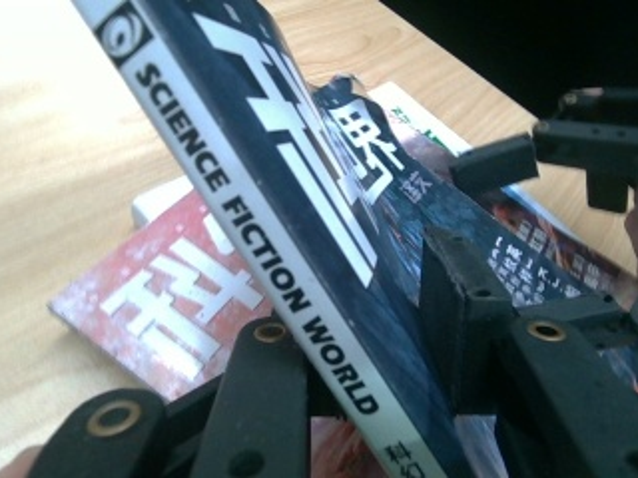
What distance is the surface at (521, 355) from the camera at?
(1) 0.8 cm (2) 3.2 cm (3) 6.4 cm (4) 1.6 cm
(3) 6.4 cm
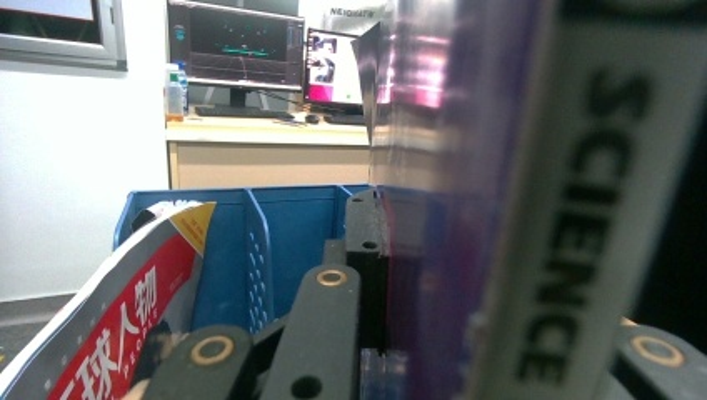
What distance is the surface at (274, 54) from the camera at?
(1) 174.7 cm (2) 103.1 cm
(1) 174.7 cm
